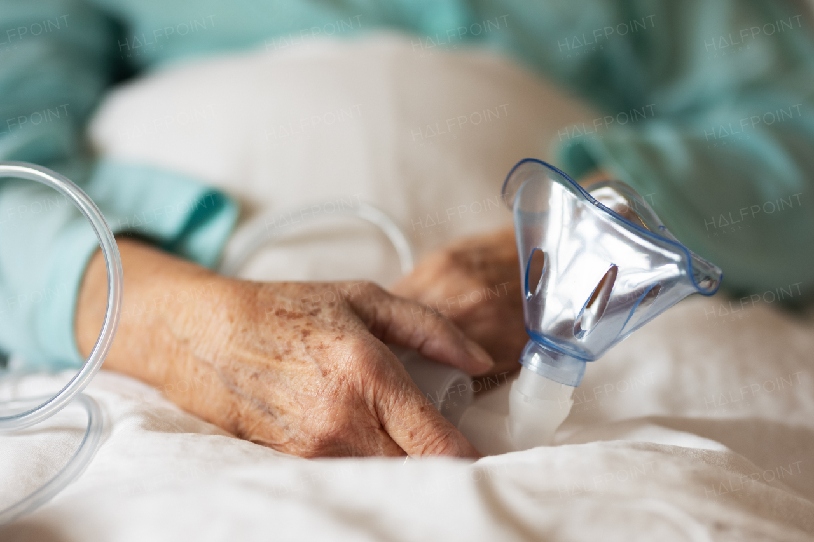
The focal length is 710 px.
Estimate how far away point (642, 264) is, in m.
0.283
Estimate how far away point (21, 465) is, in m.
0.302
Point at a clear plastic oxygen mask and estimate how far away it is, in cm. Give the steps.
Position in the image: (563, 298)
Edge pixels: (397, 355), (685, 249)
Span in pixels = √((685 - 397)² + (355 - 249)²) = 307 px
Actual span ≈ 13.5 cm
Depth = focal length × actual span / span in pixels = 710 × 13.5 / 307 = 31.2 cm
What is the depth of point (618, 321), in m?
0.301
